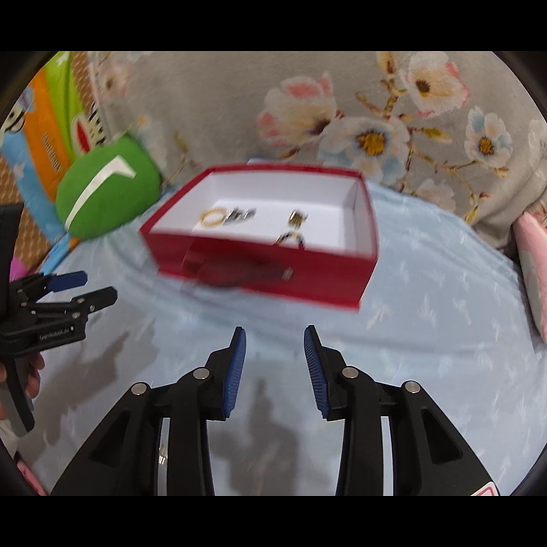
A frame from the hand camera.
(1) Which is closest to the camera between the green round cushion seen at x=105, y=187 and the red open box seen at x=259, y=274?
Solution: the red open box
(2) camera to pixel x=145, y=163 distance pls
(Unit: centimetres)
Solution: 47 centimetres
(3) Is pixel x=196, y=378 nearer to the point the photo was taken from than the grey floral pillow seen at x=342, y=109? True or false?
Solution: true
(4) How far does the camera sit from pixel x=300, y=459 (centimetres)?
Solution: 14 centimetres
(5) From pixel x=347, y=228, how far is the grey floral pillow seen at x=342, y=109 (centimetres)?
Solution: 26 centimetres
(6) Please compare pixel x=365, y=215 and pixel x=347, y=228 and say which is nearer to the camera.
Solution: pixel x=365, y=215
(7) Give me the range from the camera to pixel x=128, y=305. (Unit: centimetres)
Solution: 27 centimetres
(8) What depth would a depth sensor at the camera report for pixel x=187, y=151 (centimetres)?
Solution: 46 centimetres
